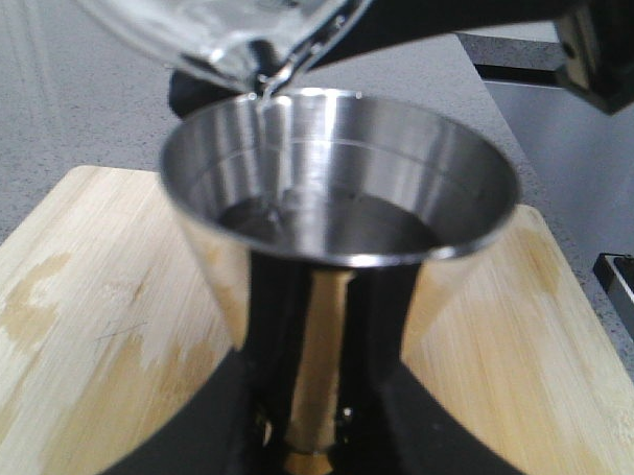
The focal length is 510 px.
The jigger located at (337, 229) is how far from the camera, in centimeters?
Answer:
approx. 9.4 centimeters
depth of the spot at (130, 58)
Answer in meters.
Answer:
approx. 0.510 meters
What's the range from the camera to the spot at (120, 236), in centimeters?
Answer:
approx. 25.5 centimeters
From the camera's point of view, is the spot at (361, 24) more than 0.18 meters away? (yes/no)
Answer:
no
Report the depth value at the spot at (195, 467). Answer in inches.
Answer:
approx. 2.5 inches
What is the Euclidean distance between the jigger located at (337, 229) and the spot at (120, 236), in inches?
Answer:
approx. 7.5 inches
